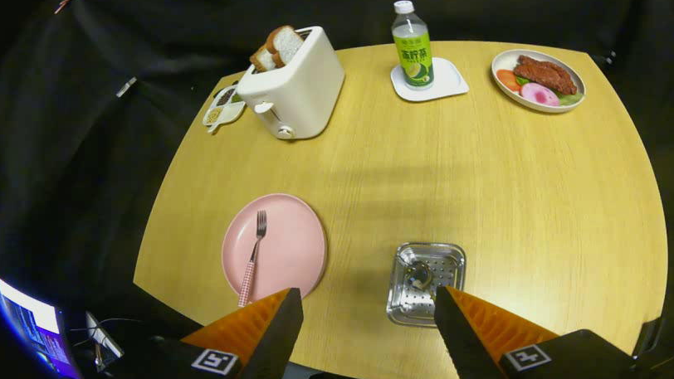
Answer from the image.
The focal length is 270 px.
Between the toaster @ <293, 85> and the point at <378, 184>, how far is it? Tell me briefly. Roughly 22.5 cm in a straight line.
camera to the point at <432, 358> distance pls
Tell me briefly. Looks like 26.8 cm.
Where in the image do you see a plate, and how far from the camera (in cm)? <275, 245>, 42.9 cm
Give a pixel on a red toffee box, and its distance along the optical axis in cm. I can't spot any red toffee box.
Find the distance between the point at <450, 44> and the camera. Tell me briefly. Somewhere near 54.2 cm.
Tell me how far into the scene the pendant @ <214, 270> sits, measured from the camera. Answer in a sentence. I can't tell, because I don't see any pendant.
